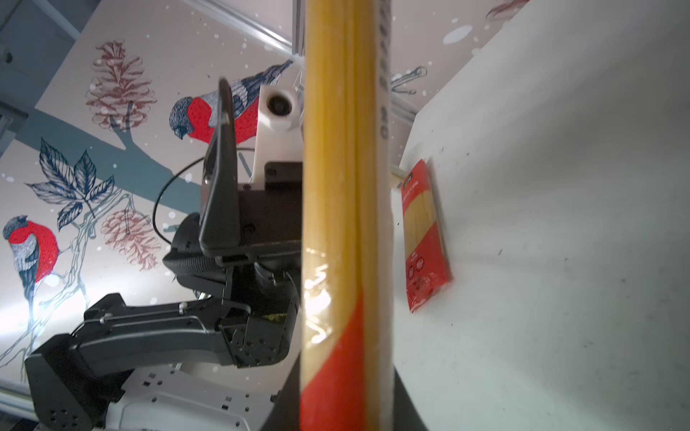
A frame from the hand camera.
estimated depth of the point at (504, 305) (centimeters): 24.2
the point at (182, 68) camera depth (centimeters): 69.5
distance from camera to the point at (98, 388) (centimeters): 27.9
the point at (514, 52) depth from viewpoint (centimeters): 39.0
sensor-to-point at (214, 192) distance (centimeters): 12.5
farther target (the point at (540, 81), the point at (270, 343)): point at (540, 81)
